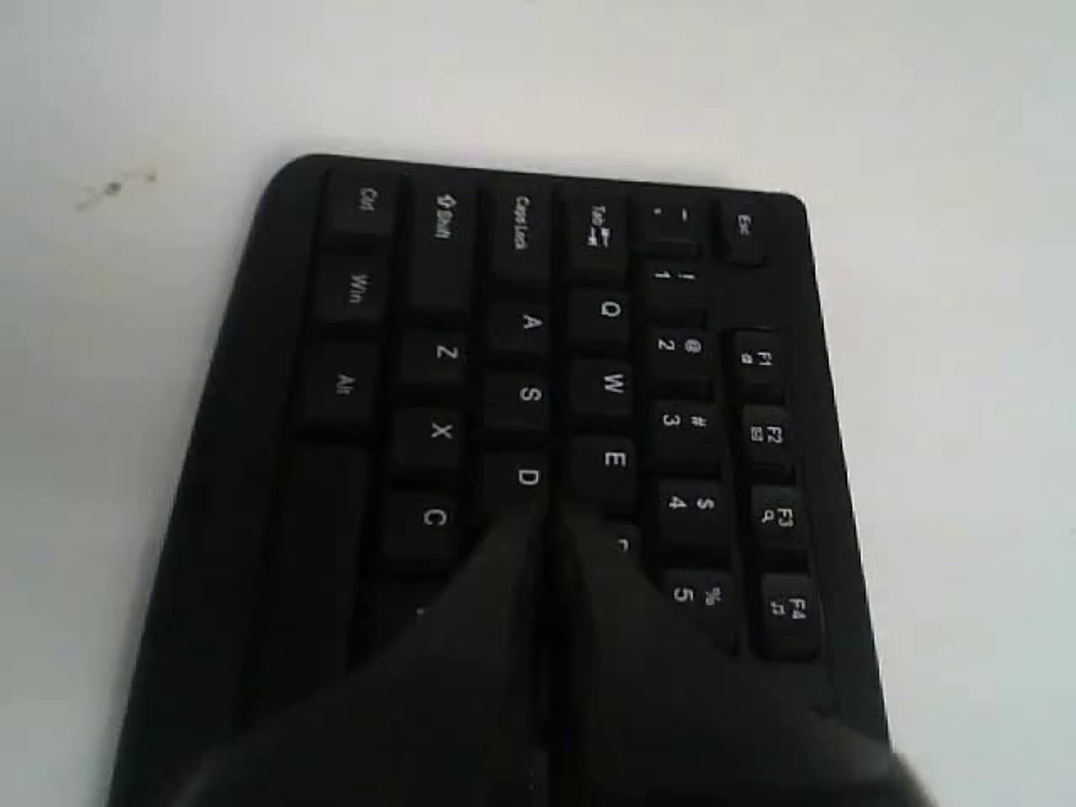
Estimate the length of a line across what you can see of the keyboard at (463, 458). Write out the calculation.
Physical size: about 14.7 cm
Endpoints: (180, 484), (837, 424)
Size in the image = sqrt((837 - 180)^2 + (484 - 424)^2) = 660 px
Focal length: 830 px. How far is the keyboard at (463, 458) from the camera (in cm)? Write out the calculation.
Depth = focal length * physical size / size in the image = 830 * 14.7 / 660 = 18.5 cm
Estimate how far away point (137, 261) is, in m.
0.206
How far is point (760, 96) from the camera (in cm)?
26.5
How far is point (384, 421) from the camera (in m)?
0.179
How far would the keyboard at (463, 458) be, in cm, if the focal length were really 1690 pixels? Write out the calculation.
Depth = focal length * physical size / size in the image = 1690 * 14.7 / 660 = 37.6 cm
